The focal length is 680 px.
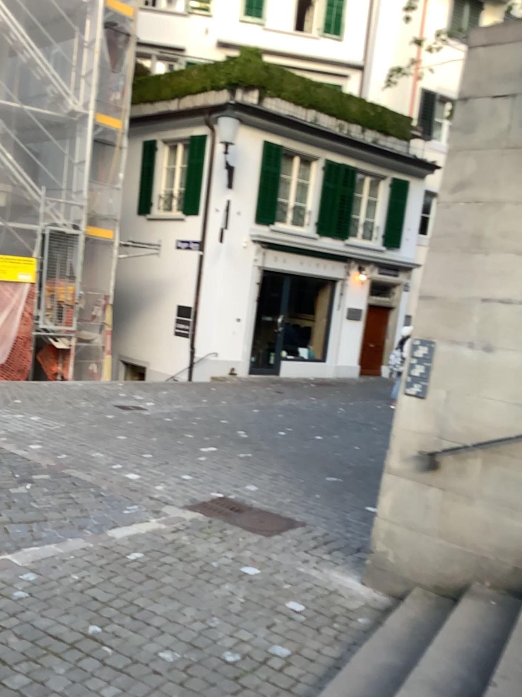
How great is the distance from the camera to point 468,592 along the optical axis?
3.87 meters

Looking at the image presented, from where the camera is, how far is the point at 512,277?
3.87 meters

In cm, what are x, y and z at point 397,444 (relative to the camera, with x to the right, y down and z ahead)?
(85, 60, 425)

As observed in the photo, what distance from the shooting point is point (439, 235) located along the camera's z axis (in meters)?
4.19

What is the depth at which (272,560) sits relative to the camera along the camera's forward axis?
4657 millimetres

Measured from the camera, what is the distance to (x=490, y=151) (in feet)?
13.1

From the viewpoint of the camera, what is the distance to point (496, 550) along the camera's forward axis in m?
3.82

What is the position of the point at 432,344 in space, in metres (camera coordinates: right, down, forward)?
(1.05, -0.02, 4.17)

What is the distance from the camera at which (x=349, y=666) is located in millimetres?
3183

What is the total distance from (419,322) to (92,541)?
267 cm

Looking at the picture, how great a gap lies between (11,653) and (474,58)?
4.03 meters

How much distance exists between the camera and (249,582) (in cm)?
422

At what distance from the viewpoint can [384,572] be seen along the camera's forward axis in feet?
14.0

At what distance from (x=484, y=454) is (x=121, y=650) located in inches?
88.2

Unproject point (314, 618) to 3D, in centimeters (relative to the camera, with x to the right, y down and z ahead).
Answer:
(30, 151, 380)

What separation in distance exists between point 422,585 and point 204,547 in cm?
154
